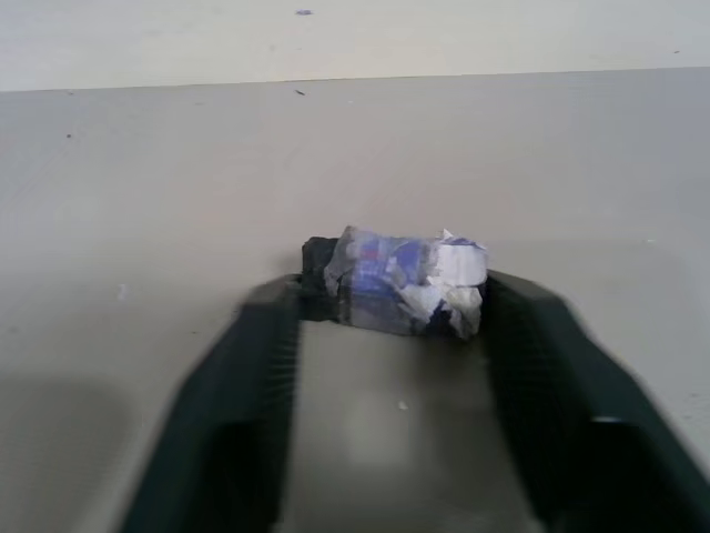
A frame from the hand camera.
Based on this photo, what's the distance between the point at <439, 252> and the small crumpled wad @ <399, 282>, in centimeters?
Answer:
1.0 centimeters
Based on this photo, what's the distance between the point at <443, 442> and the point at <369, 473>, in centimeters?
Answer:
1.5 centimeters
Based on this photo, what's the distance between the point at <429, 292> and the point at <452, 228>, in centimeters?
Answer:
2.8 centimeters
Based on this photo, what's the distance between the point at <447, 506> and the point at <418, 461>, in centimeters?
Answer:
0.9 centimeters
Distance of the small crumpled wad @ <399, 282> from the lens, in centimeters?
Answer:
9.1 centimeters
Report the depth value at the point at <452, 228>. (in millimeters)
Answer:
111 millimeters
